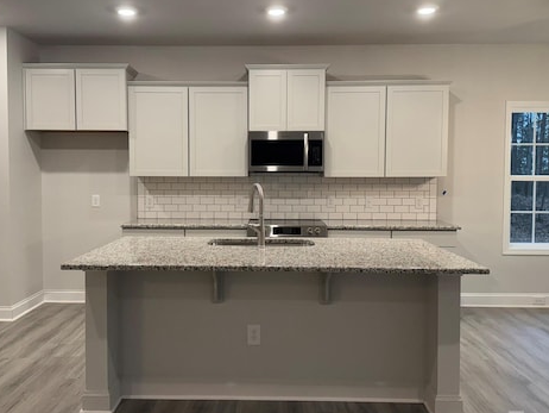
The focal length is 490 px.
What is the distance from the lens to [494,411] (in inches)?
111

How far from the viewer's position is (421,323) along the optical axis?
9.40 feet

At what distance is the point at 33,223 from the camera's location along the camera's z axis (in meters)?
4.70

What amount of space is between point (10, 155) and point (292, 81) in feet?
8.58

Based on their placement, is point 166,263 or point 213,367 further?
point 213,367

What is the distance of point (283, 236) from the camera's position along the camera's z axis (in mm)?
4430

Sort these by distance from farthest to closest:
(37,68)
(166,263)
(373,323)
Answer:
1. (37,68)
2. (373,323)
3. (166,263)

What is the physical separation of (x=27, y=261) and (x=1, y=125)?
1.29m

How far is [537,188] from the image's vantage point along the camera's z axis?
16.8 feet

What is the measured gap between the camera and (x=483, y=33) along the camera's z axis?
14.8 feet

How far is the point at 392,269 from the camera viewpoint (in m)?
2.39

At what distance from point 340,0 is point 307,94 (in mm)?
1090

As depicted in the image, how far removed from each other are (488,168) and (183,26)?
10.7 feet

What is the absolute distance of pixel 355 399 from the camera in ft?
9.46

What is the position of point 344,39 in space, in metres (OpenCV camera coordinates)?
(0.65, -1.57, 4.65)

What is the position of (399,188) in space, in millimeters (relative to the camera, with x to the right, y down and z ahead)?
(1246, -180, 4970)

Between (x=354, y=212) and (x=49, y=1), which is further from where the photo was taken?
(x=354, y=212)

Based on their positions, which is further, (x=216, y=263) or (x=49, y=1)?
(x=49, y=1)

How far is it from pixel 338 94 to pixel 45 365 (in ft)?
10.8

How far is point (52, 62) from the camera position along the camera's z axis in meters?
4.80

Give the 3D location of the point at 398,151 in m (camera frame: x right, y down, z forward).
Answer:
(1.15, -0.51, 4.63)

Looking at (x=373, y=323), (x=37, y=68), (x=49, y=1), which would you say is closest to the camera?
(x=373, y=323)

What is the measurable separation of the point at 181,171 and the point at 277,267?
8.22 ft
